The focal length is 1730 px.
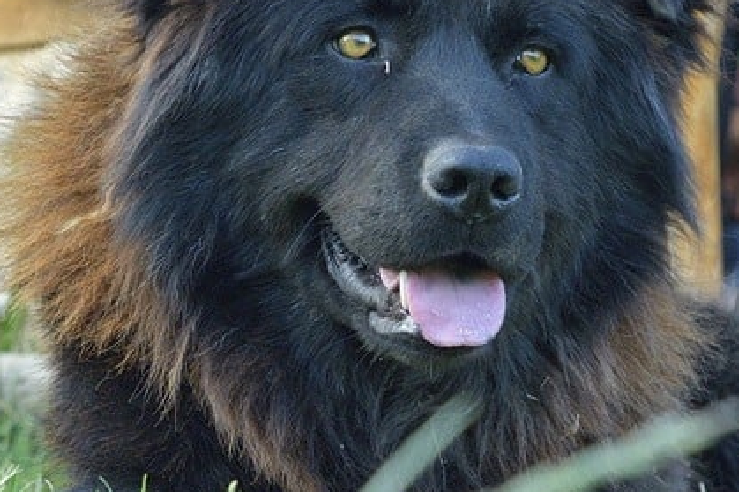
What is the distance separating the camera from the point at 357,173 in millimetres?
2856

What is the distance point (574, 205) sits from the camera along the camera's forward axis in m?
3.08

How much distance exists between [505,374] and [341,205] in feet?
1.62

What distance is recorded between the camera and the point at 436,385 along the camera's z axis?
10.2 ft

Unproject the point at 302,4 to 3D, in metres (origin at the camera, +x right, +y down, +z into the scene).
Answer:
(-0.12, -0.42, 3.00)

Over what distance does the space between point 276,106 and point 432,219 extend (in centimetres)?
42

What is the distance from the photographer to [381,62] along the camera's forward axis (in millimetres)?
2972

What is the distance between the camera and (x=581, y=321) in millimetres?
3205

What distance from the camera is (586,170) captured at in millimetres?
3132

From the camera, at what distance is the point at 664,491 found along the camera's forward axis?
317 centimetres

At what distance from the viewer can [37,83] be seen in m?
3.51

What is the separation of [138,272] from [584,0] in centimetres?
95

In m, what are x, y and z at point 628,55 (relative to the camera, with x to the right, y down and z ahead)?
(0.48, -0.35, 3.22)

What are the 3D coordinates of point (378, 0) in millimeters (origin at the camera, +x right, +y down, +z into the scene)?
(15, -425, 2998)

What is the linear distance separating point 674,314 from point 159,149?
3.58 ft

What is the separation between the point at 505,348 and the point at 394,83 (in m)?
0.54

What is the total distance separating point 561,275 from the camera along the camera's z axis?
3.13m

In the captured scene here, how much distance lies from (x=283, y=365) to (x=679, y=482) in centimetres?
79
